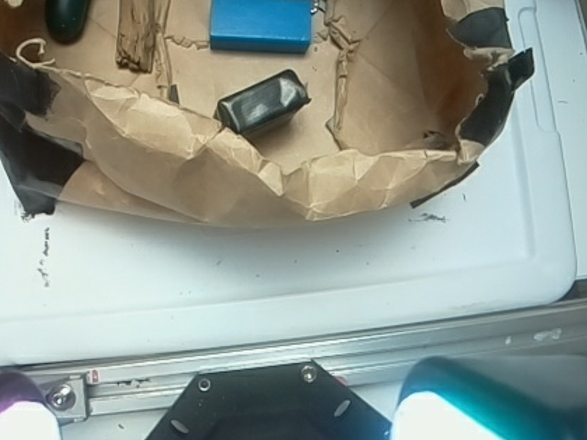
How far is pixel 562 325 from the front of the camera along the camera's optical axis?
1.035ft

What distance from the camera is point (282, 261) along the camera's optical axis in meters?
0.288

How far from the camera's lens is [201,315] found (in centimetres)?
27.8

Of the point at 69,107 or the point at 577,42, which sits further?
the point at 577,42

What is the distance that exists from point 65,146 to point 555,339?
1.032ft

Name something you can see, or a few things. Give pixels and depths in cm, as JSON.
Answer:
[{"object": "white board", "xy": [231, 287], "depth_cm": 28.2}, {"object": "brown paper nest", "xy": [189, 161], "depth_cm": 17.1}, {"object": "stubby black block", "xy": [264, 102], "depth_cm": 25.7}, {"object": "bright blue slab", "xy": [261, 21], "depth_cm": 28.5}, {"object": "metal rail", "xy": [371, 351], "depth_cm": 29.3}]

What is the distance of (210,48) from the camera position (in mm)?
289

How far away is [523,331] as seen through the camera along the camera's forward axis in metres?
0.311

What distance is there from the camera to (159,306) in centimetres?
27.4

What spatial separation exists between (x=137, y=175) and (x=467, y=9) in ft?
0.511

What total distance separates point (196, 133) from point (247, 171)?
23 millimetres

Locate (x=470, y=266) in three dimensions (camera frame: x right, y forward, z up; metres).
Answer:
(0.110, 0.307, -0.029)

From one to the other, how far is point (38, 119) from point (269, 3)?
0.170 meters

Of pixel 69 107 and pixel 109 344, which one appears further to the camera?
pixel 109 344

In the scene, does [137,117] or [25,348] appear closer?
[137,117]

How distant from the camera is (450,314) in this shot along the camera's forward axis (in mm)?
304

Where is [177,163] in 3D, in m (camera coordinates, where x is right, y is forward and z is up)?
(-0.043, 0.172, 0.022)

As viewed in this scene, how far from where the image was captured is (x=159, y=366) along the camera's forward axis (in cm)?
27.1
